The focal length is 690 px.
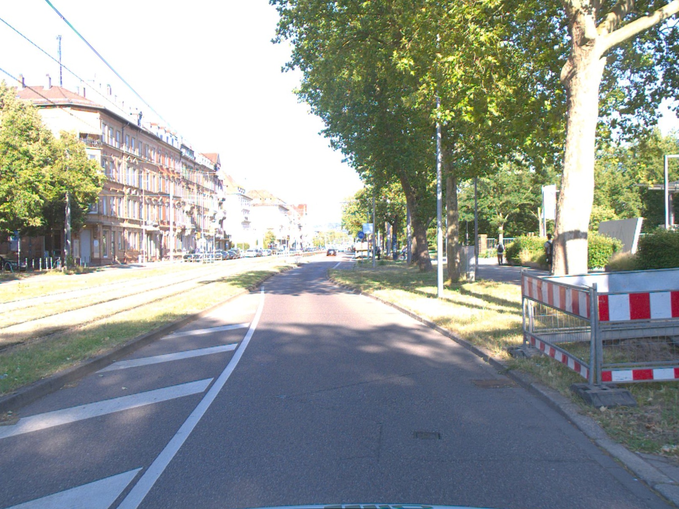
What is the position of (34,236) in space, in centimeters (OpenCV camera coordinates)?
(-2844, -162, 6396)

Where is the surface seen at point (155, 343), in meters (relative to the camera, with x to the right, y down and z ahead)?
(-3.22, 1.48, 12.04)

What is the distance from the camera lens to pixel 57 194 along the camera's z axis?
5427 cm

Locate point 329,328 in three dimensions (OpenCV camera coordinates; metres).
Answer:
(-0.21, 1.54, 15.12)

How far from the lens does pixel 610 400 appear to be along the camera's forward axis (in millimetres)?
6434

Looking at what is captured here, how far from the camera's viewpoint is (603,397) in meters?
6.49

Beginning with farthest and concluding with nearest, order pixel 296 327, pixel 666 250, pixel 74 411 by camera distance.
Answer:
1. pixel 666 250
2. pixel 296 327
3. pixel 74 411

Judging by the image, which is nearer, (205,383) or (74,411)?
(74,411)

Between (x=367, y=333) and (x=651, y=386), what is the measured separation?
24.5ft

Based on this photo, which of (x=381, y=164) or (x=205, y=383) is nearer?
(x=205, y=383)

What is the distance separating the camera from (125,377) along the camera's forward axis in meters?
8.65

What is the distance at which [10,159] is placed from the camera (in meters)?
43.8

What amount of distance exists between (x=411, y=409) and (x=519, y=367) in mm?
2381

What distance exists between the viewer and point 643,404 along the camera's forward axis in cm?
641

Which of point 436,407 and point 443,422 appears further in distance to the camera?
point 436,407

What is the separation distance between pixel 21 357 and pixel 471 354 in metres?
6.68

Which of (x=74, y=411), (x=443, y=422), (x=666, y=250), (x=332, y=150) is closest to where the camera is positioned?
(x=443, y=422)

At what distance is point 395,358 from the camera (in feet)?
33.9

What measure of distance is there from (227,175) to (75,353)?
47.4m

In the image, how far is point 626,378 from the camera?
6.80 meters

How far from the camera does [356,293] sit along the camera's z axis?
2814cm

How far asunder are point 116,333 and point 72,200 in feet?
179

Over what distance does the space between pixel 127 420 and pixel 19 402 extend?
3.83 ft
